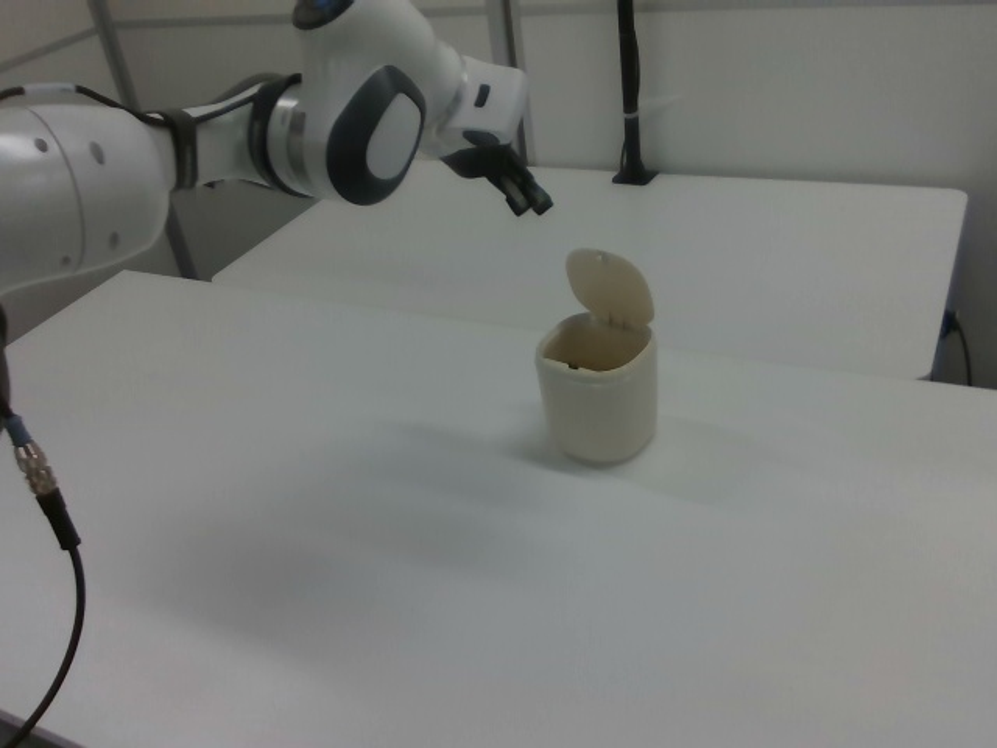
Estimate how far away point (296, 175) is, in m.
0.783
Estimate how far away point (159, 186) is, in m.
0.625
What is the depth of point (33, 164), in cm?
56.4
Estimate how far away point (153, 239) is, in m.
0.641
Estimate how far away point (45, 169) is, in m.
0.568
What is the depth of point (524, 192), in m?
0.940
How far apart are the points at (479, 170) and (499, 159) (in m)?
0.022
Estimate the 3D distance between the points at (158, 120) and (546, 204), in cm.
42.0
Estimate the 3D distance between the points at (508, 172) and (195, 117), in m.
0.298
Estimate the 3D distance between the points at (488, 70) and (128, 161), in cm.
35.1
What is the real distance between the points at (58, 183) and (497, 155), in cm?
43.2
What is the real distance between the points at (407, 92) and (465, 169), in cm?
14.8
